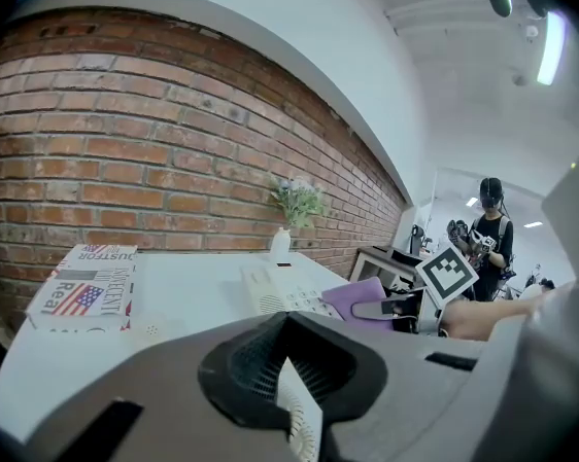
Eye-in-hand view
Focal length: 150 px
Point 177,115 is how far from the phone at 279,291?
51.1 centimeters.

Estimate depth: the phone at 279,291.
28.1 centimeters.

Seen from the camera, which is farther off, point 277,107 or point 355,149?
Point 355,149.

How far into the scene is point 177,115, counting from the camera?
30.6 centimeters.

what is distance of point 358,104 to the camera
53.2 centimeters.

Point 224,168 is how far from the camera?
43.6 centimeters.

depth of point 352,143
81.6 centimeters.

